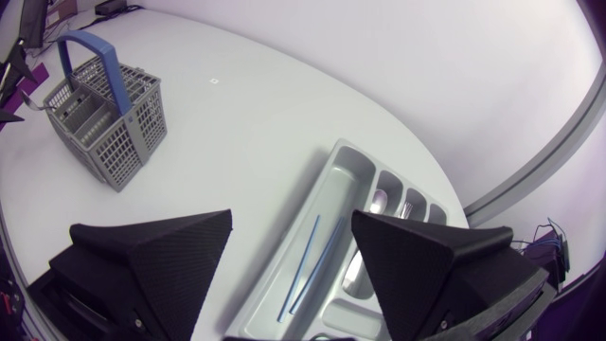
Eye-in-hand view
Q1. Is it the case that pixel column 122, row 156 lies farther from the camera than pixel column 143, row 62?
A1. No

Q2. Estimate depth: pixel column 319, row 111.
A2. 0.493 m

Q3. Tell me the distance from the viewpoint to pixel column 383, row 263.
A3. 0.071 m

Q4. How far is pixel column 137, row 98 from me, looking through this camera?
A4. 0.222 m

Q5. Out of pixel column 285, row 238 and pixel column 397, row 129, which one is the farther away?
A5. Pixel column 397, row 129

